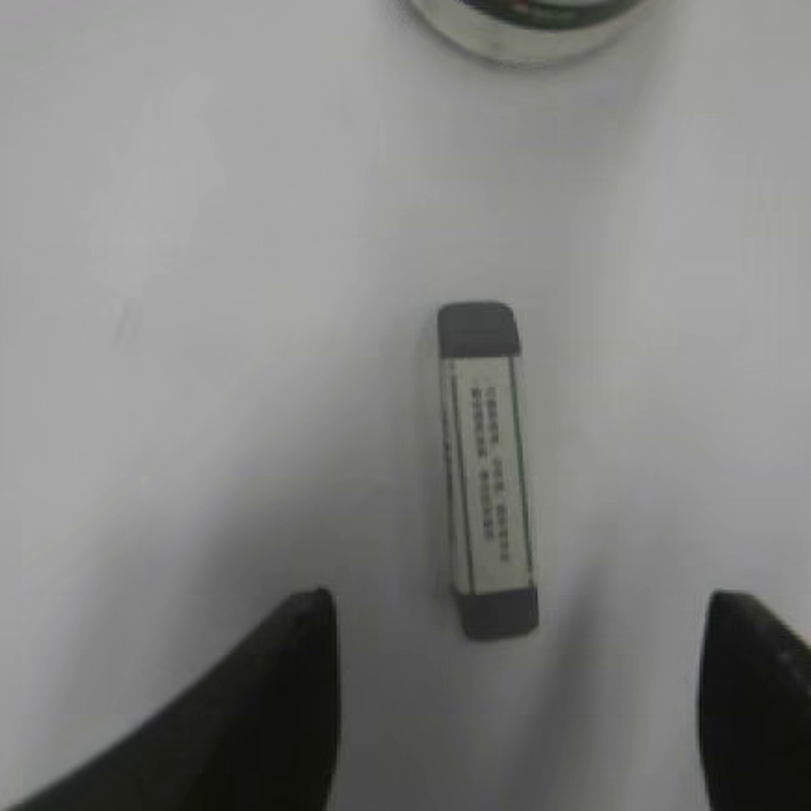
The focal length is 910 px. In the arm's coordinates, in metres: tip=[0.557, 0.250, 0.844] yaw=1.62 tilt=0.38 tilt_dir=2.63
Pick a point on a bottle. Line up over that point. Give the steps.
Bottle: at (518, 32)
Going straight down, the gripper lands at: (450, 565)
Gap right in the image ≈ 0.011 m
Gap up in the image ≈ 0.100 m
Image right, in the arm's axes = (cos(yaw), sin(yaw)) = (cos(1.62), sin(1.62)) = (-0.049, 0.999)
Image up, in the arm's axes = (-sin(yaw), cos(yaw)) = (-0.999, -0.049)
Move = gap right · image right + gap up · image up = 0.011 · (-0.049, 0.999) + 0.100 · (-0.999, -0.049) = (-0.100, 0.006) m
New position = tip + move = (0.557, 0.250) + (-0.100, 0.006) = (0.457, 0.256) m
Length of the move = √((-0.100)² + 0.006²) = 0.100 m
Lined up to begin with (within 0.02 m)? 0.100 ≥ 0.02, so no
